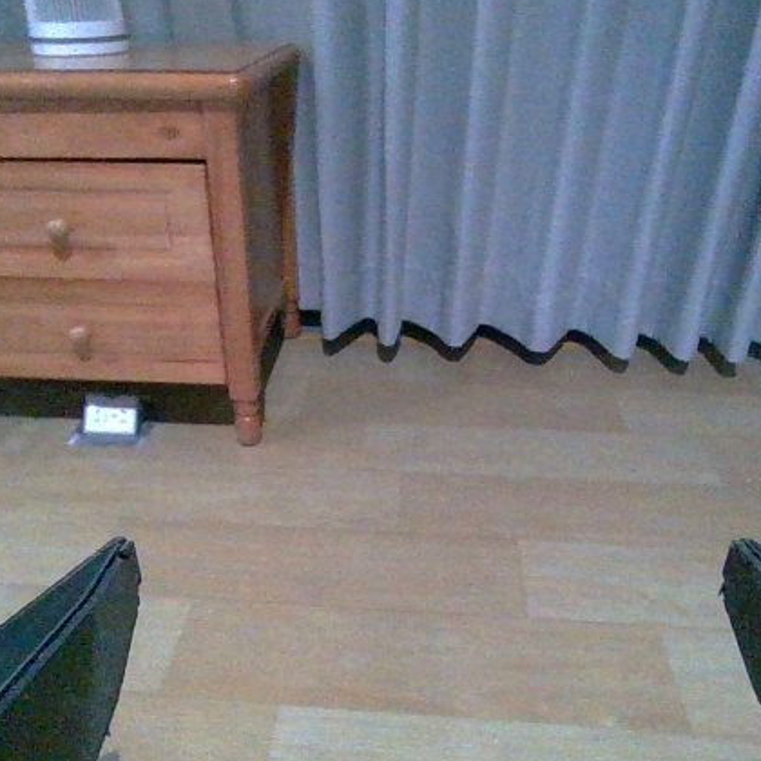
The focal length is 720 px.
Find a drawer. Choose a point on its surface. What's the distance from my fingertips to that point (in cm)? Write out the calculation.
Where the fingertips would meet: pixel (425, 567), depth ≈ 10.0 cm
Drawer: pixel (55, 220), depth ≈ 86.4 cm
Ahead = object depth − fingertip depth = 86.4 − 10.0 = 76.4 cm
Right of the fingertips ≈ -38.5 cm
Down from the fingertips ≈ -24.6 cm
Distance = √(ahead² + right² + down²) = √(76.4² + (-38.5)² + (-24.6)²) = 89.0 cm
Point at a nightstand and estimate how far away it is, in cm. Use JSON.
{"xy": [91, 214], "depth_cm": 85.8}
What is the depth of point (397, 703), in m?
0.690
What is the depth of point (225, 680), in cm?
71.3
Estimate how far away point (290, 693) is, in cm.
70.0
